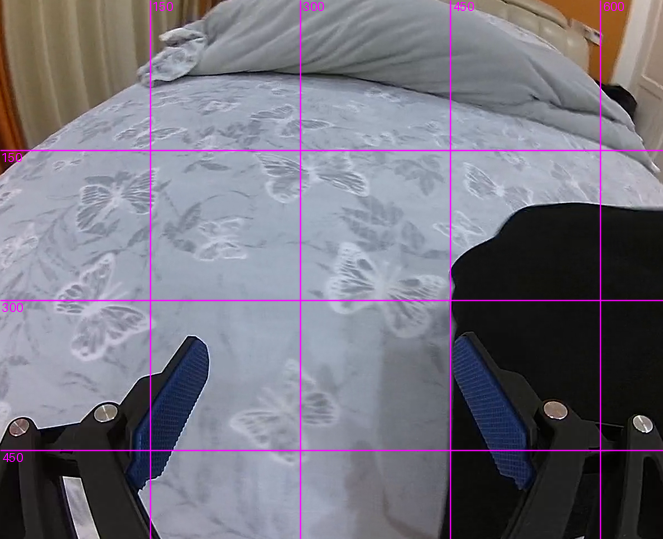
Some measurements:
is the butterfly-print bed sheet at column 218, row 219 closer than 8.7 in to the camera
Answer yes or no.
no

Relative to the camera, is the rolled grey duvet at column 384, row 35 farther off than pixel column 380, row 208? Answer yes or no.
yes

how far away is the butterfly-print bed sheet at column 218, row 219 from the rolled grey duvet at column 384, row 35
~26.2 in

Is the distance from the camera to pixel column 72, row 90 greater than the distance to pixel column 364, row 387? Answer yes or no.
yes

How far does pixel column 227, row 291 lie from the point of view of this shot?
~11.8 in

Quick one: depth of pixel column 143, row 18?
~48.6 in

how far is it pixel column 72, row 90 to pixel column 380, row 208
~58.1 in

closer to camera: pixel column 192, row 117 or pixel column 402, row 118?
pixel column 192, row 117

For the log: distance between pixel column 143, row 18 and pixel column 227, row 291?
~72.1 in

